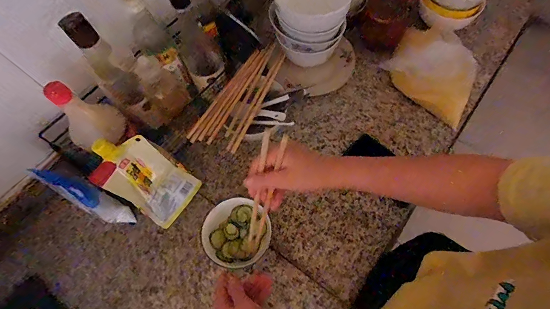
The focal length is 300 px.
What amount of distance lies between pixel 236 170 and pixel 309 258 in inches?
8.97

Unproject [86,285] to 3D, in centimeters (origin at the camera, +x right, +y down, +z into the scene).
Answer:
(-33.1, 23.4, 55.3)

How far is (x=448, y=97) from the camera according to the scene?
2.207 feet

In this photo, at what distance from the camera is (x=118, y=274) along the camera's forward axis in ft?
1.833

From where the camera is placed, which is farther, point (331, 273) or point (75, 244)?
point (75, 244)

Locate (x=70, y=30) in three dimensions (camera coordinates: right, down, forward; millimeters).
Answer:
(-288, -175, 467)

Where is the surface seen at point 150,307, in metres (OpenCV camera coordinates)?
(-0.214, 0.267, 0.528)

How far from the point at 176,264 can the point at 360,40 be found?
63.2cm

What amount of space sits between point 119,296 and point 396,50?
0.757 m

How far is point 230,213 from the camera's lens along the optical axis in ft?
1.769

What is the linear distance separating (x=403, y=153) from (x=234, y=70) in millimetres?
391

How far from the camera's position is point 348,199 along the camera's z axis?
1.877ft

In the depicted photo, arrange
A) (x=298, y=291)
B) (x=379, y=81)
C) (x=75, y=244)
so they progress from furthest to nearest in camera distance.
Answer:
(x=379, y=81) > (x=75, y=244) > (x=298, y=291)

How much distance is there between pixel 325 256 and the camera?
534mm

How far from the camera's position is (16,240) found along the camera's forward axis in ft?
1.828

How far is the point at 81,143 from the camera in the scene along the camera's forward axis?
52.8 cm

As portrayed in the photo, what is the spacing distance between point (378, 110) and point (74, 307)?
691 mm

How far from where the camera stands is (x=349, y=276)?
0.515 metres

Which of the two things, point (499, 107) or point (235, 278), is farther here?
point (499, 107)

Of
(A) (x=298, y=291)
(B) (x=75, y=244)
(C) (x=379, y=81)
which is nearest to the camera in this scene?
(A) (x=298, y=291)

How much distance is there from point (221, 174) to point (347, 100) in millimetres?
322

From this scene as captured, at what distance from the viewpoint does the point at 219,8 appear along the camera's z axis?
23.68 inches
